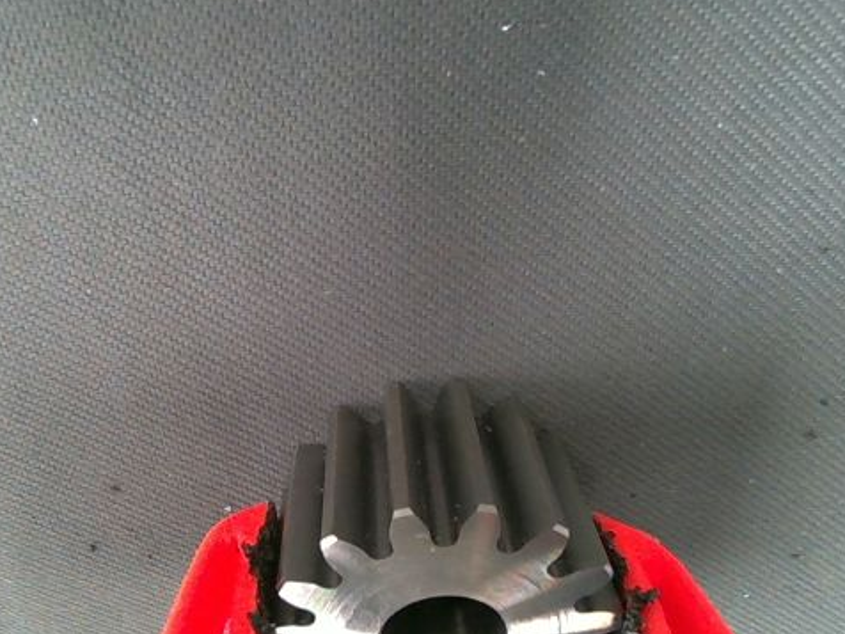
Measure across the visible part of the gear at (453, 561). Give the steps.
Physical size ≈ 3.6 cm
Edge pixels: (281, 561), (608, 561)
Size in pixels = 608 - 281 = 327 px
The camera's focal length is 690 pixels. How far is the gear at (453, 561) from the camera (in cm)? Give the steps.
Depth = focal length × physical size / size in pixels = 690 × 3.6 / 327 = 7.6 cm
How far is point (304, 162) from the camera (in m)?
0.075
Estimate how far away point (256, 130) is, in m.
0.073
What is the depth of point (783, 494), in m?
0.102
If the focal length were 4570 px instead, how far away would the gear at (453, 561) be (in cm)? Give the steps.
Depth = focal length × physical size / size in pixels = 4570 × 3.6 / 327 = 50.3 cm
